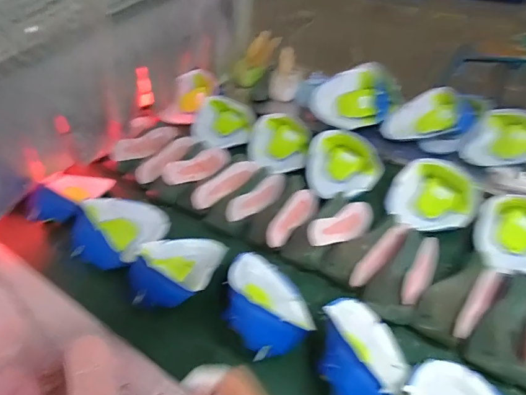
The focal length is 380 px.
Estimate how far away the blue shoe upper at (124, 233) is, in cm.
82.3
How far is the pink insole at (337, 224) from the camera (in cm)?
81.5
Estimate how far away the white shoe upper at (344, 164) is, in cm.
94.9
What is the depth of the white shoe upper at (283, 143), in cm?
100.9
